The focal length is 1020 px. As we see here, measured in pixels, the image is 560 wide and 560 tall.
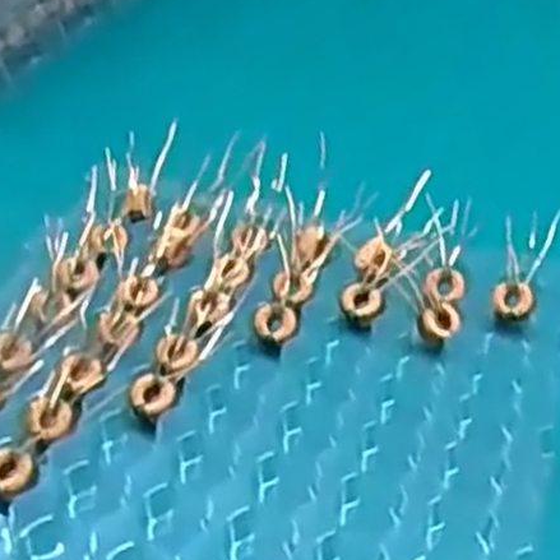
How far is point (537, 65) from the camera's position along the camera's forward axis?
1.427 metres

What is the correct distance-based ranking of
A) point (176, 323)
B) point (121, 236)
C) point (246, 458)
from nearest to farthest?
1. point (246, 458)
2. point (176, 323)
3. point (121, 236)

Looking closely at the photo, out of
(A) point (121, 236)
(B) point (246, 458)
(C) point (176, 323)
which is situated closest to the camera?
(B) point (246, 458)

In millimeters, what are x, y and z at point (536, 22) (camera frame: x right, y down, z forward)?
(350, -352, 1381)

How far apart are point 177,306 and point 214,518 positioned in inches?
4.92

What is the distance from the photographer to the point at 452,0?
131.1 cm

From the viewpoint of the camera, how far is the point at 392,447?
0.456 metres

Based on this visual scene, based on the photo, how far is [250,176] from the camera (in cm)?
58.7

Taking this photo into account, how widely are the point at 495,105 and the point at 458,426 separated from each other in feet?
3.387

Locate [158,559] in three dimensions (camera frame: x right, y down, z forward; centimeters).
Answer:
(-4.9, 11.2, 41.3)

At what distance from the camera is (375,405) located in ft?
1.555

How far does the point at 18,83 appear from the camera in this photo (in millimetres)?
745

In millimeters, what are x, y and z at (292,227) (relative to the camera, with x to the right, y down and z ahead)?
(7, -29, 556)

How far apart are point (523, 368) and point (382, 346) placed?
0.069 m

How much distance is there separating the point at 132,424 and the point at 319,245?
0.473 feet

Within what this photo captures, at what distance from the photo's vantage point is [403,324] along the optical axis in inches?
20.28

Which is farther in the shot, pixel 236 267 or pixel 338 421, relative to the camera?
pixel 236 267

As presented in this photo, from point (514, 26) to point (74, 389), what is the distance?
1.068 m

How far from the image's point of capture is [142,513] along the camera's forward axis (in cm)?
41.9

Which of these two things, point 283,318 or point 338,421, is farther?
point 283,318

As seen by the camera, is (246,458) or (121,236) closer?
(246,458)

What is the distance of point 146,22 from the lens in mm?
875

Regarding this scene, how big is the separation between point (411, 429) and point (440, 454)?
1.8cm
